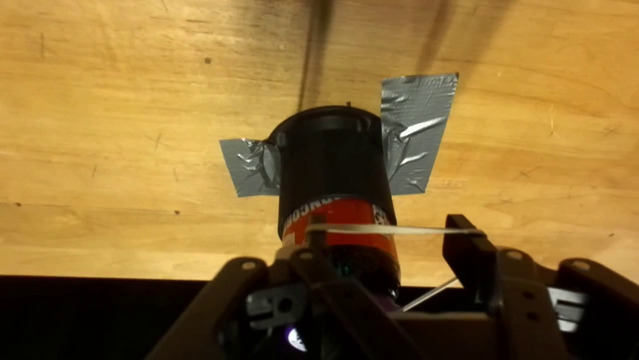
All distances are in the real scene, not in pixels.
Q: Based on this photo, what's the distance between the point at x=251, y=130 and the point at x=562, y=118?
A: Approximately 225 mm.
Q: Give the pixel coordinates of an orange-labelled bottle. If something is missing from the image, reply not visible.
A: x=349, y=213
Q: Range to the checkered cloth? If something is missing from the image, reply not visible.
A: not visible
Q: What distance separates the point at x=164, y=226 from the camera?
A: It's about 358 mm away.
